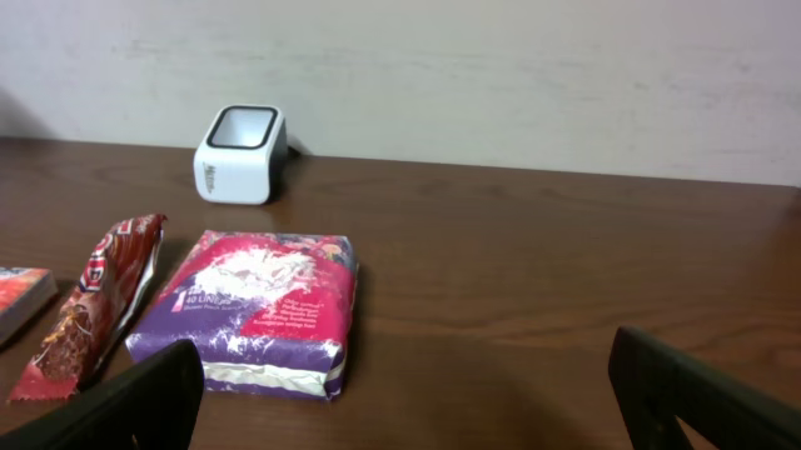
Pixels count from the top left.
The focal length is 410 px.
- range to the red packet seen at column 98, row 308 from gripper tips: 11 inches
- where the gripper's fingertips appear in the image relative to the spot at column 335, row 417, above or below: above
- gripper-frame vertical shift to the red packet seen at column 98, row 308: down by 4 inches
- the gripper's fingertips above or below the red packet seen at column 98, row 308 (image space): below
